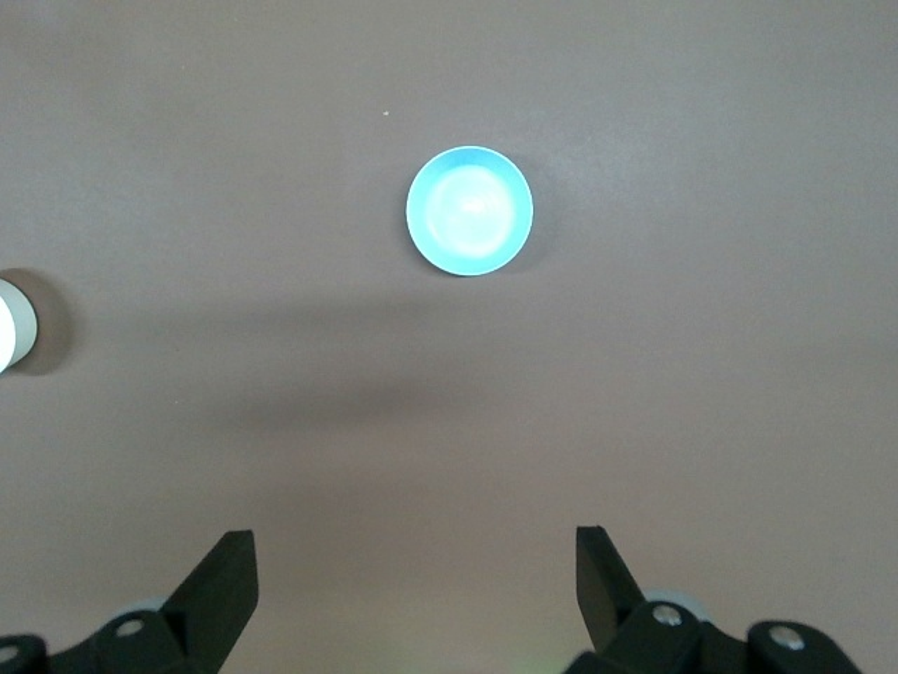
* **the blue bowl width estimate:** 12 cm
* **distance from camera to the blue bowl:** 55 cm
